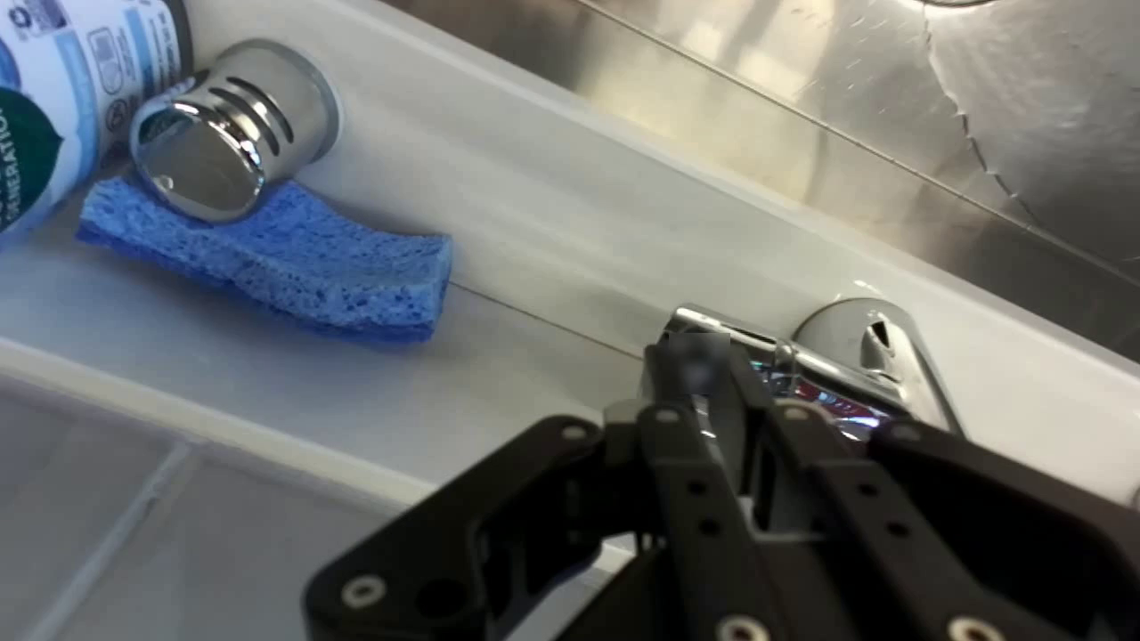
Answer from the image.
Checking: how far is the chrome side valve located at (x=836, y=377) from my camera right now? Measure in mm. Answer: 224 millimeters
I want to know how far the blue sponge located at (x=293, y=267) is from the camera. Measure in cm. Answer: 22.0 centimeters
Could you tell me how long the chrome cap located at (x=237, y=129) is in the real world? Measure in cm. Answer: 6.9 centimeters
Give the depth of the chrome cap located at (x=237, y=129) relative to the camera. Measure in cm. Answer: 19.9 centimeters
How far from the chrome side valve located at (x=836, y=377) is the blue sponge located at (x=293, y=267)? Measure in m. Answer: 0.188 meters
